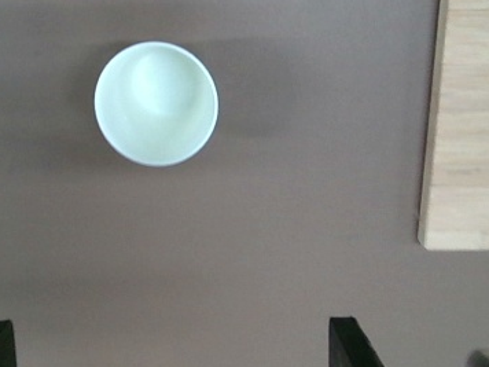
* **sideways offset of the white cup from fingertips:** 0.023m to the left.
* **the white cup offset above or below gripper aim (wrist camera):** 0.060m up.
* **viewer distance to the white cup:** 0.384m.
